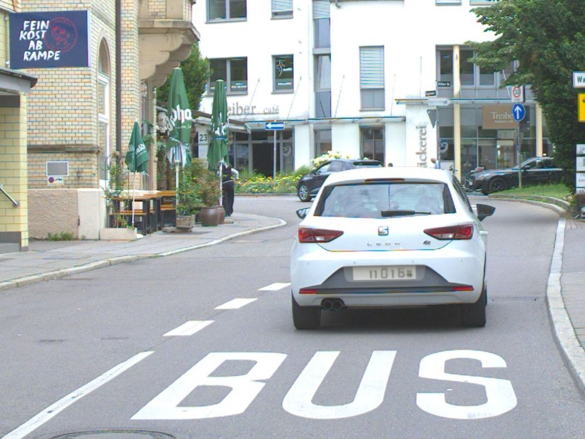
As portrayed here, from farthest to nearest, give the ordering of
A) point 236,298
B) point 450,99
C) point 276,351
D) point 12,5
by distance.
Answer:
1. point 450,99
2. point 12,5
3. point 236,298
4. point 276,351

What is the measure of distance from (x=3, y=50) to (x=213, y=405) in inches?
716

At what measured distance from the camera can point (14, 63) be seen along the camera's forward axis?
30.5 meters

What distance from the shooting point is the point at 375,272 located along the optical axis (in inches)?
634

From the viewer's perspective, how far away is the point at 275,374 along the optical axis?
552 inches

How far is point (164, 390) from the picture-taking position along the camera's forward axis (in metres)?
13.1

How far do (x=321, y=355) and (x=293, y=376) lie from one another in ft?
4.89

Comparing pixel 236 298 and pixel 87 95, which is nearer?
pixel 236 298

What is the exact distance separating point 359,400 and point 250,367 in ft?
7.63

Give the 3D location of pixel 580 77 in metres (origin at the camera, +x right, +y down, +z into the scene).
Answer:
(6.22, -3.05, 41.45)

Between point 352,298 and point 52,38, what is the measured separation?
612 inches

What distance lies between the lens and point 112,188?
125 ft

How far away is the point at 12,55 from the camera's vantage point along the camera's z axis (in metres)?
30.1

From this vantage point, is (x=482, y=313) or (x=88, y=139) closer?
(x=482, y=313)

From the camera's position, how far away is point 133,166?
1489 inches

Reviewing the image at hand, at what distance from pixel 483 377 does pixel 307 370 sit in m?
1.37

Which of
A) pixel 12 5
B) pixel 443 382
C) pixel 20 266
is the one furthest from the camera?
pixel 12 5

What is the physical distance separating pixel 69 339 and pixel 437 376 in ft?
14.7

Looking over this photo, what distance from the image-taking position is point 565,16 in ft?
138

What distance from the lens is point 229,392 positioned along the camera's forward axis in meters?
13.0

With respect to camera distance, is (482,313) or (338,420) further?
(482,313)

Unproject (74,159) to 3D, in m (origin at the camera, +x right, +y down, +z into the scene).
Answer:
(-4.31, -1.19, 37.95)

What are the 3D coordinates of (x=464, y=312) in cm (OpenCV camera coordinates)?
(148, 79, 1646)
